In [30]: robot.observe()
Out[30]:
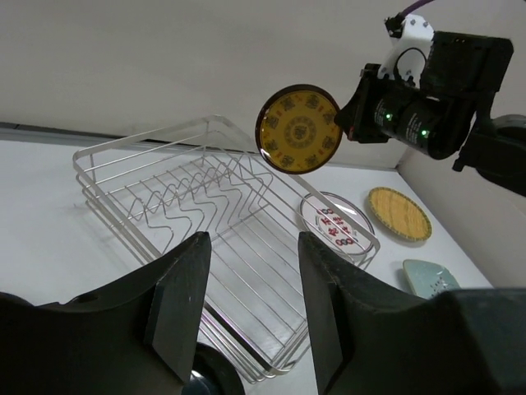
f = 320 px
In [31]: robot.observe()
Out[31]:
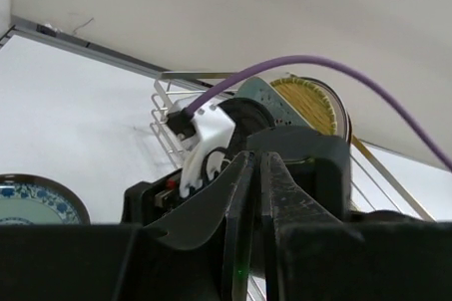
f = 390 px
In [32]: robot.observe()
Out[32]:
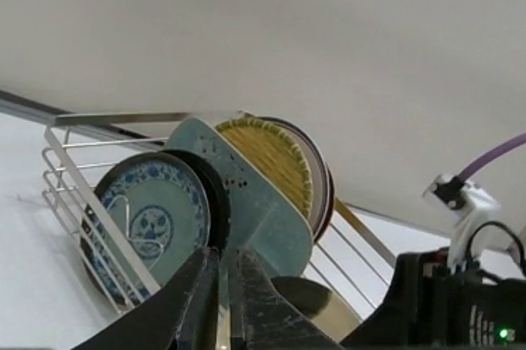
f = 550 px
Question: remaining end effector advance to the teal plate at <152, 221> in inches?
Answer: 9.4 inches

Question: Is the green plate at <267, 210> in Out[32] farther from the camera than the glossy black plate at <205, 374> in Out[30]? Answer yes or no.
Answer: yes

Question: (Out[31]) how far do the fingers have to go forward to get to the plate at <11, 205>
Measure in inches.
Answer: 4.5 inches

